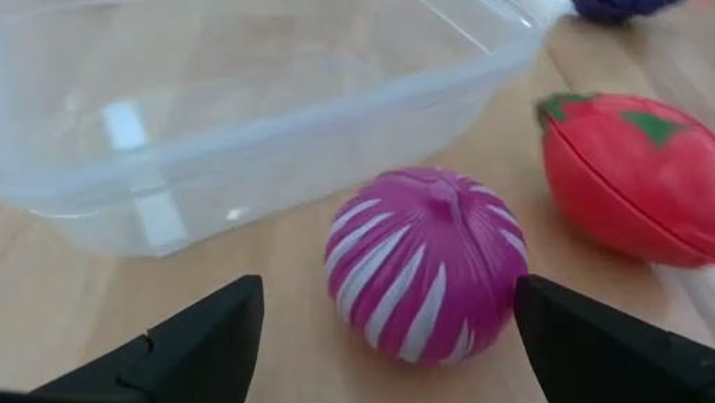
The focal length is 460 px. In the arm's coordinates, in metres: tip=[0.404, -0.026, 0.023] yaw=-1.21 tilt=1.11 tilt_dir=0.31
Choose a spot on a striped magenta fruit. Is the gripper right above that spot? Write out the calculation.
Striped magenta fruit: pixel (424, 249)
Going straight down, the gripper lands at: (393, 299)
Gap right in the image ~ 0.006 m
Gap up in the image ~ 0.007 m
Image right, in the arm's axes = (cos(yaw), sin(yaw)) = (cos(-1.21), sin(-1.21)) = (0.353, -0.936)
Image up, in the arm's axes = (-sin(yaw), cos(yaw)) = (0.936, 0.353)
Move = gap right * image right + gap up * image up = 0.006 * (0.353, -0.936) + 0.007 * (0.936, 0.353) = (0.009, -0.003) m
New position = tip + move = (0.404, -0.026) + (0.009, -0.003) = (0.413, -0.029) m
Length of the move = sqrt(0.009**2 + (-0.003)**2) = 0.009 m
Lined up (within 0.02 m)? 0.009 < 0.02, so yes
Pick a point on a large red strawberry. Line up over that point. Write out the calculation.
Large red strawberry: pixel (647, 181)
Going straight down, the gripper lands at: (393, 299)
Gap right in the image ~ 0.076 m
Gap up in the image ~ 0.037 m
Image right, in the arm's axes = (cos(yaw), sin(yaw)) = (cos(-1.21), sin(-1.21)) = (0.353, -0.936)
Image up, in the arm's axes = (-sin(yaw), cos(yaw)) = (0.936, 0.353)
Move = gap right * image right + gap up * image up = 0.076 * (0.353, -0.936) + 0.037 * (0.936, 0.353) = (0.061, -0.058) m
New position = tip + move = (0.404, -0.026) + (0.061, -0.058) = (0.465, -0.084) m
Length of the move = sqrt(0.061**2 + (-0.058)**2) = 0.084 m
Lined up before the move (within 0.02 m)? 0.084 >= 0.02, so no
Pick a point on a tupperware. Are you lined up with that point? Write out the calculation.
Tupperware: pixel (167, 96)
Going straight down, the gripper lands at: (393, 299)
Gap right in the image ~ -0.089 m
Gap up in the image ~ 0.115 m
Image right, in the arm's axes = (cos(yaw), sin(yaw)) = (cos(-1.21), sin(-1.21)) = (0.353, -0.936)
Image up, in the arm's axes = (-sin(yaw), cos(yaw)) = (0.936, 0.353)
Move = gap right * image right + gap up * image up = -0.089 * (0.353, -0.936) + 0.115 * (0.936, 0.353) = (0.076, 0.124) m
New position = tip + move = (0.404, -0.026) + (0.076, 0.124) = (0.480, 0.098) m
Length of the move = sqrt(0.076**2 + 0.124**2) = 0.145 m
Lined up (within 0.02 m)? 0.145 >= 0.02, so no
